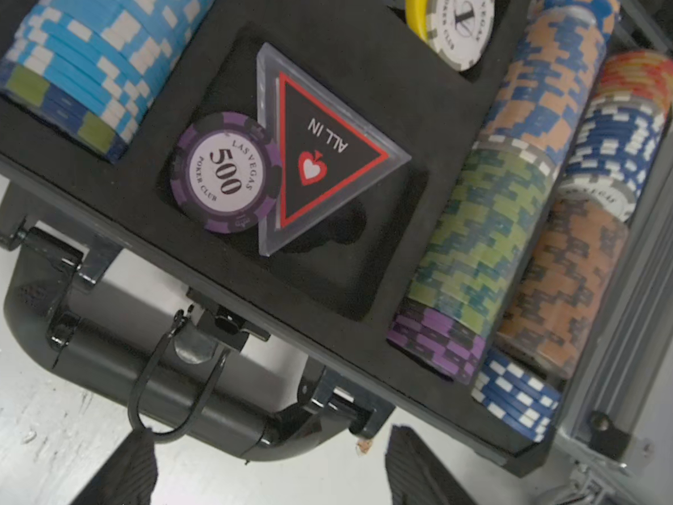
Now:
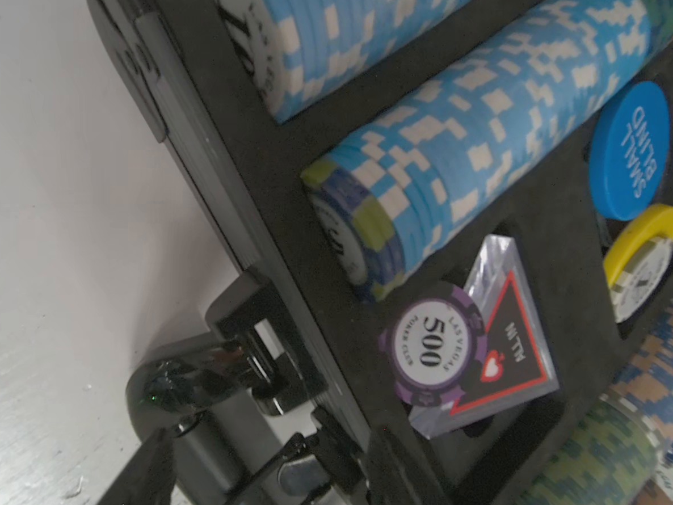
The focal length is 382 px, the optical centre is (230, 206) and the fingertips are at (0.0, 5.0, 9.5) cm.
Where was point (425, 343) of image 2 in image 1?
[219, 175]
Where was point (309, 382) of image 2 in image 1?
[101, 249]
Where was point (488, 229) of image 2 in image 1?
[227, 45]
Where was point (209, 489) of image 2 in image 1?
[117, 383]
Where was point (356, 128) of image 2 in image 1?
[20, 23]
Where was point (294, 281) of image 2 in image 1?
[29, 171]
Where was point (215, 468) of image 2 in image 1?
[116, 365]
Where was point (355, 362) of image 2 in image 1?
[138, 216]
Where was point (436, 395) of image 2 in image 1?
[250, 214]
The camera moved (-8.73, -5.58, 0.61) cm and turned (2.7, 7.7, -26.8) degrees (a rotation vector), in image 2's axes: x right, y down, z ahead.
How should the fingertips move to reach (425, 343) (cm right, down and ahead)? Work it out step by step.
In image 1: (219, 175)
Lens distortion: small
Corrected for the turn = (219, 175) rotated by (-2.7, -7.7, 26.8) degrees = (180, 179)
Disparity in x = 180 - 425 = -245 px
Pixels from centre = 180 - 230 = -50 px
Depth = (focal length * move right - pixels from centre * move ahead) / disparity = (382 * (-8.73) - (-50) * 0.61) / (-245) = (-3334.86 - (-30.5)) / (-245) = -3304.36 / (-245) = 13.5 cm
Right of the camera ≈ 6.9 cm
Down from the camera ≈ 4.5 cm
Offset = (right, down, depth) - fingertips = (6.9, 4.5, 13.5) - (0.0, 5.0, 9.5) = (6.9, -0.5, 4.0) cm
Would closing now pinch that exact spot? no
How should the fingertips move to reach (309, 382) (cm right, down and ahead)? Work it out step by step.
In image 1: (101, 249)
Lens distortion: small
Corrected for the turn = (101, 249) rotated by (-2.7, -7.7, 26.8) degrees = (32, 191)
Disparity in x = 32 - 309 = -277 px
Pixels from centre = 32 - 230 = -198 px
Depth = (focal length * move right - pixels from centre * move ahead) / disparity = (382 * (-8.73) - (-198) * 0.61) / (-277) = (-3334.86 - (-120.78)) / (-277) = -3214.08 / (-277) = 11.6 cm
Right of the camera ≈ 2.4 cm
Down from the camera ≈ 5.0 cm
Offset = (right, down, depth) - fingertips = (2.4, 5.0, 11.6) - (0.0, 5.0, 9.5) = (2.4, 0.0, 2.1) cm
Would closing now pinch that exact spot? no
